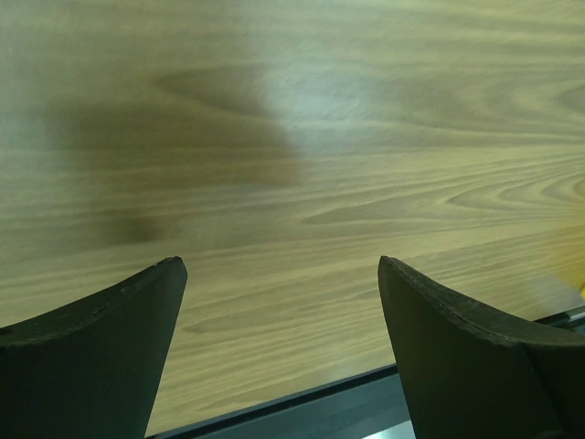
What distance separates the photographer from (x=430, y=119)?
0.178 meters

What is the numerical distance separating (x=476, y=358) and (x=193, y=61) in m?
0.122

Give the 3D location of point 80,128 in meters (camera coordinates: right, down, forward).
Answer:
(-0.074, -0.033, 0.123)

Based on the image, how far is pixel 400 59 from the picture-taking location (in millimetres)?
153

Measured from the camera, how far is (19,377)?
0.202 ft

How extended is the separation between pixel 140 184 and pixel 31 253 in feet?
0.172

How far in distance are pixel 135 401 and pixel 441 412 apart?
0.282 feet

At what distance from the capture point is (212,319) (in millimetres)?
206

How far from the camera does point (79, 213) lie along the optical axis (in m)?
0.141

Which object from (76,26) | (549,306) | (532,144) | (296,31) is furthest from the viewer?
(549,306)

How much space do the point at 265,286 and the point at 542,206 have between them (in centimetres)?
21.9

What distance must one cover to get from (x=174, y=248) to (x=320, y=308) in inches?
4.41

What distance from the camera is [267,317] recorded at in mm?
224

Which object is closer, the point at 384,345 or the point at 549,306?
the point at 384,345

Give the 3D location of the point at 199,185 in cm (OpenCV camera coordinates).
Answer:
(-4.1, -1.7, 15.3)

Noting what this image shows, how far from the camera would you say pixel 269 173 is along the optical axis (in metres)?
0.162

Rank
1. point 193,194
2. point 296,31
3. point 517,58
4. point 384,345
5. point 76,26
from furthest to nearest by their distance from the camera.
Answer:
point 384,345 > point 517,58 > point 193,194 > point 296,31 > point 76,26

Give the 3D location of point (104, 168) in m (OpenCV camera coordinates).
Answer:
(-0.072, -0.021, 0.134)

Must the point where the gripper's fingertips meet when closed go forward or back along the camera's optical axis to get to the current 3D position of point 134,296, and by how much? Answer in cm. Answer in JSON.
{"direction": "back", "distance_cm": 4.5}

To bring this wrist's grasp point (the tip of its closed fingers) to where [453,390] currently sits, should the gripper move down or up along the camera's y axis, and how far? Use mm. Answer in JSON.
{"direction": "down", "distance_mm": 22}

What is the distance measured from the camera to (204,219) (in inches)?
6.45

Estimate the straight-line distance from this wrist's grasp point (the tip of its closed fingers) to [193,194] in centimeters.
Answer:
4.8

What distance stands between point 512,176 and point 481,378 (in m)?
0.202

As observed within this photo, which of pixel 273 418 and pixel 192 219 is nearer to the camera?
pixel 192 219

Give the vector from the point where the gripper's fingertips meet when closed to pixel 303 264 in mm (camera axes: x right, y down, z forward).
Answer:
(11, 7, 58)

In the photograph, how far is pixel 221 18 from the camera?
119 mm

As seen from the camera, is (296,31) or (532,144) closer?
(296,31)
